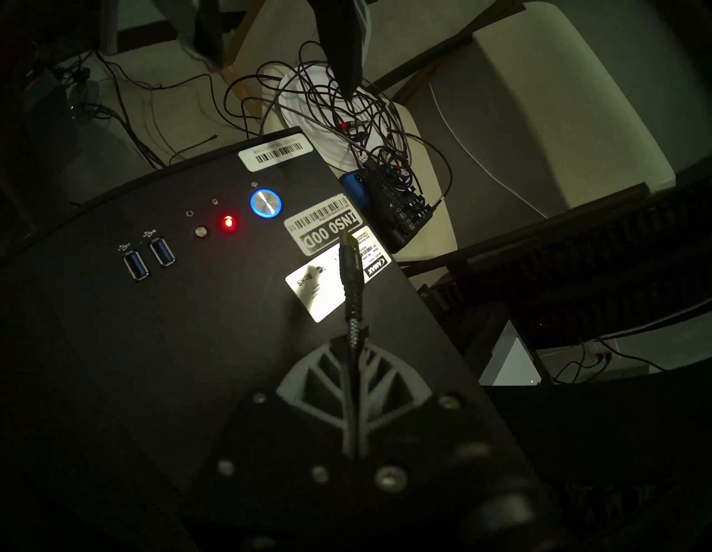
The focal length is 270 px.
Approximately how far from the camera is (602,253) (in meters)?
0.639

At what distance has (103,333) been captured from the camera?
10.0 centimetres

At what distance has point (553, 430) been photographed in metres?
0.266

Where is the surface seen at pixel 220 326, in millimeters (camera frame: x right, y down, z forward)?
(-63, 27, 125)

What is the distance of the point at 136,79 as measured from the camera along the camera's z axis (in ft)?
2.552

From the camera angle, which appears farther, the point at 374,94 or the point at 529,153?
the point at 529,153

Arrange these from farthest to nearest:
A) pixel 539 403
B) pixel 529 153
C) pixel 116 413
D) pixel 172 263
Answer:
pixel 529 153 → pixel 539 403 → pixel 172 263 → pixel 116 413

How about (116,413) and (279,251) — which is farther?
(279,251)

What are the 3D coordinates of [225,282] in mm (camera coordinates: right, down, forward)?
(-64, 6, 132)

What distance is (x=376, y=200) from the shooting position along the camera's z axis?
43.3 centimetres

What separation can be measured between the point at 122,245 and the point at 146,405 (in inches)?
2.88

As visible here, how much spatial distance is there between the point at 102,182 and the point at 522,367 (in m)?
1.297

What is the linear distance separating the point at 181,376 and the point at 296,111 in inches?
18.97

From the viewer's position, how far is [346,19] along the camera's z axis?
0.402 feet

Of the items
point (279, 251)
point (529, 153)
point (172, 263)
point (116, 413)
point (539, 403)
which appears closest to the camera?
point (116, 413)

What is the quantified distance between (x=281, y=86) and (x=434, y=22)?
1.462ft

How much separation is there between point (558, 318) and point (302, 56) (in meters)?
1.181

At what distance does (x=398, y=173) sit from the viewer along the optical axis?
52.1 centimetres

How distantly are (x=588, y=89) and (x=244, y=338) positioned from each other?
67.0cm

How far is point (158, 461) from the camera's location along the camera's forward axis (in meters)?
0.095

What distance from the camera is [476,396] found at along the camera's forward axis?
0.189m

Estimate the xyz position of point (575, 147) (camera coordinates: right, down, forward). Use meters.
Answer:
(0.401, -0.219, 0.418)

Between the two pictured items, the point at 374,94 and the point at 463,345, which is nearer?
the point at 374,94
